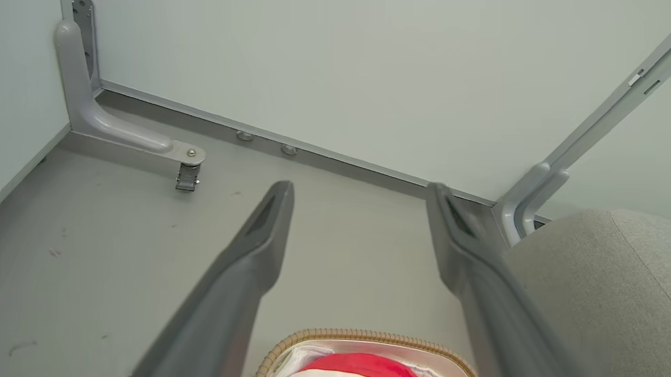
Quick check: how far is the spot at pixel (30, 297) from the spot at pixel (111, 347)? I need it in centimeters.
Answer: 14.2 cm.
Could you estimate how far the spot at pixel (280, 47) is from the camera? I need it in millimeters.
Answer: 644 mm.
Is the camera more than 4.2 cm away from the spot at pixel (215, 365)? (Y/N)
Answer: Y.
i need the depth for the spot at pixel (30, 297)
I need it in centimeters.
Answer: 47.7 cm.
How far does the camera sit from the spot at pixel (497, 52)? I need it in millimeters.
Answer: 622 mm.
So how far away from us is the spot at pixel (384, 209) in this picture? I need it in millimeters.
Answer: 864 mm.
